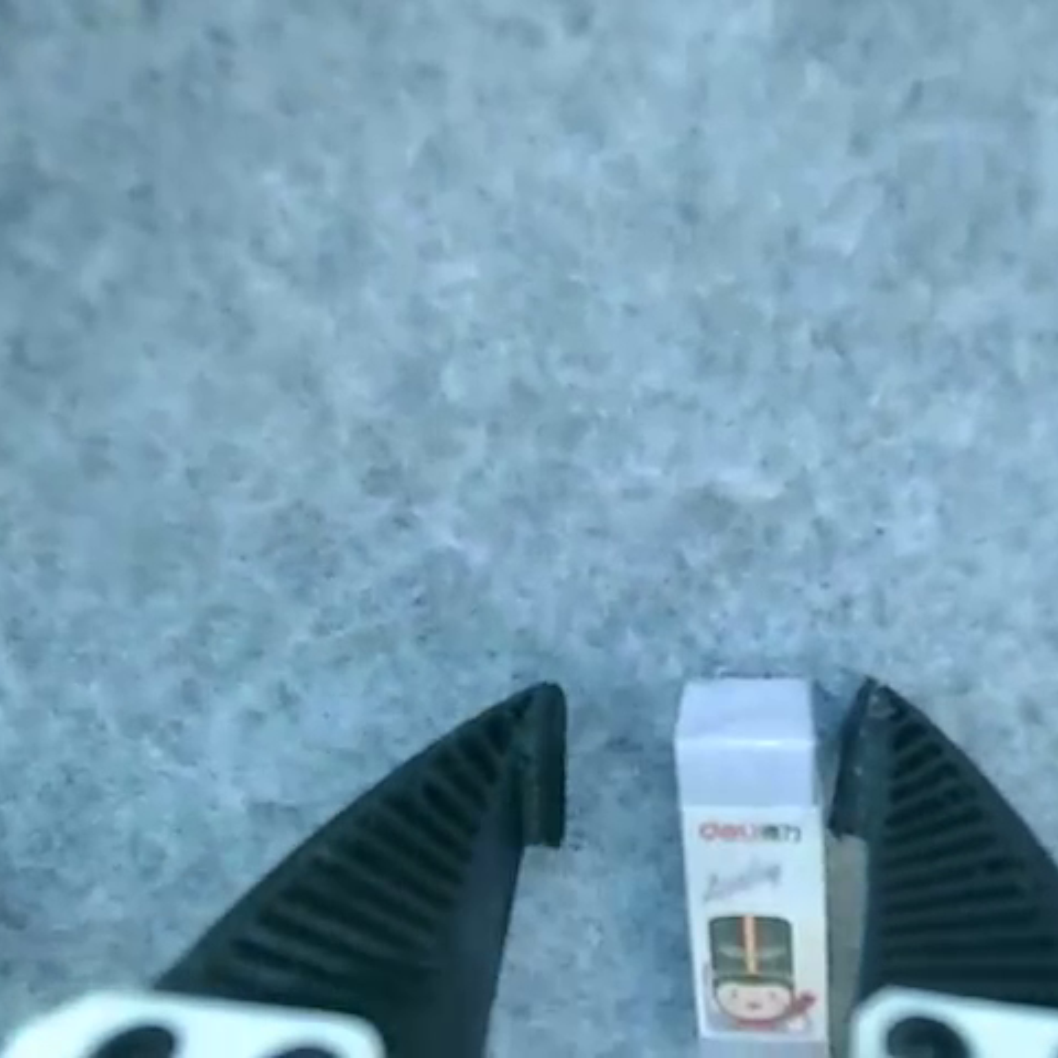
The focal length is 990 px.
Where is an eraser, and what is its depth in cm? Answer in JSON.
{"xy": [750, 856], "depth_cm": 10.8}
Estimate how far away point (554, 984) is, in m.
0.142
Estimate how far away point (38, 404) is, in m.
0.122
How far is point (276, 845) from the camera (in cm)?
13.9
